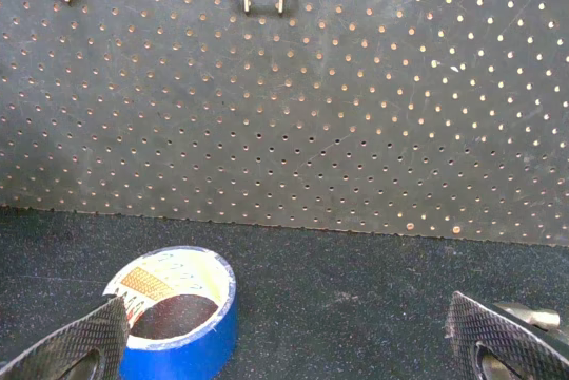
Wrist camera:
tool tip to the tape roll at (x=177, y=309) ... 21.3 centimeters
